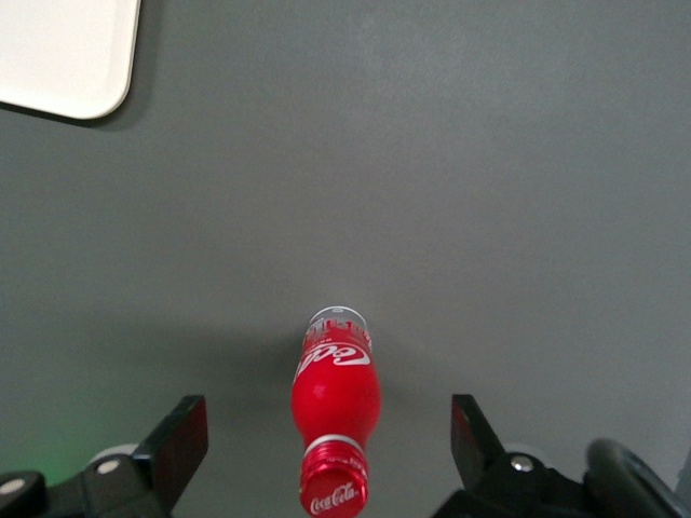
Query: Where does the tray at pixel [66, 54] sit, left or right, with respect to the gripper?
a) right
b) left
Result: b
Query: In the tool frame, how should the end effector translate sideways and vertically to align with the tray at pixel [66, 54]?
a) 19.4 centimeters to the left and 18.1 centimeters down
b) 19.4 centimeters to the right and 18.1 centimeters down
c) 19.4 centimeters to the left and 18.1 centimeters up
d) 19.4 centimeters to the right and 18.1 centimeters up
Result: c
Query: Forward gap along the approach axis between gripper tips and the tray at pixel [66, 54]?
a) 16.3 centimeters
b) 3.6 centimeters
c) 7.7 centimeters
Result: a
